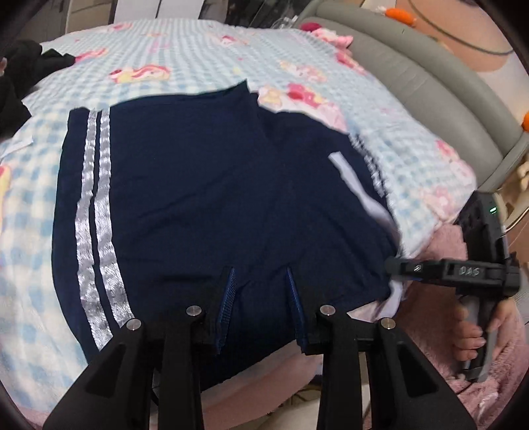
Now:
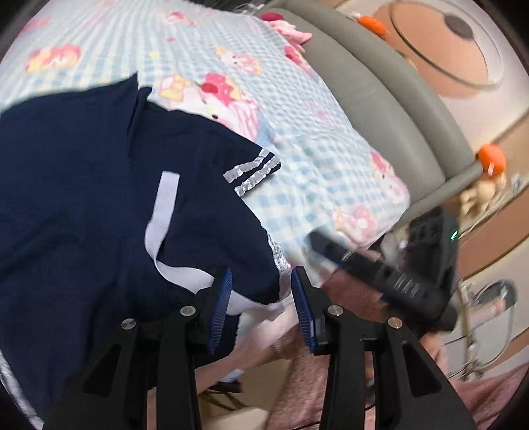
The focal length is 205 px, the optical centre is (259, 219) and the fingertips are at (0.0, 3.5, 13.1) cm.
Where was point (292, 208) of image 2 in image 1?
[391, 187]
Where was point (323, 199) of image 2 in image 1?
[410, 180]
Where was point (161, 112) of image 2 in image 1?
[272, 114]
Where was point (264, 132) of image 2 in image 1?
[352, 128]
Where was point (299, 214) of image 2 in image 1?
[397, 192]
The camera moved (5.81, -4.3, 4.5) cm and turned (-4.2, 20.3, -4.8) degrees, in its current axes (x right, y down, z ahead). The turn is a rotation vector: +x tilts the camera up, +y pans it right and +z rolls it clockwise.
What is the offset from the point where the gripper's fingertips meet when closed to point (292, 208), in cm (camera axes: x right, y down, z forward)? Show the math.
Match in image 1: (391, 187)
Lens distortion: too large to triangulate
Depth ≈ 25.9 cm
Right of the camera = (x − centre x) × depth ÷ focal length = (292 − 259) × 25.9 ÷ 205 = 4.2 cm
Down from the camera = (y − centre y) × depth ÷ focal length = (208 − 219) × 25.9 ÷ 205 = -1.4 cm
Offset = (right, down, depth) − fingertips = (4.2, -1.4, 25.9) − (0.0, 3.5, 13.1) = (4.2, -4.9, 12.8) cm
Would closing now pinch that exact spot? no
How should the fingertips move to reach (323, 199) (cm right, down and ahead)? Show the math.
Match in image 1: (410, 180)
Lens distortion: too large to triangulate
Depth ≈ 31.9 cm
Right of the camera ≈ 10.4 cm
Down from the camera ≈ -3.3 cm
Offset = (right, down, depth) − fingertips = (10.4, -3.3, 31.9) − (0.0, 3.5, 13.1) = (10.4, -6.8, 18.8) cm
Would closing now pinch that exact spot? no
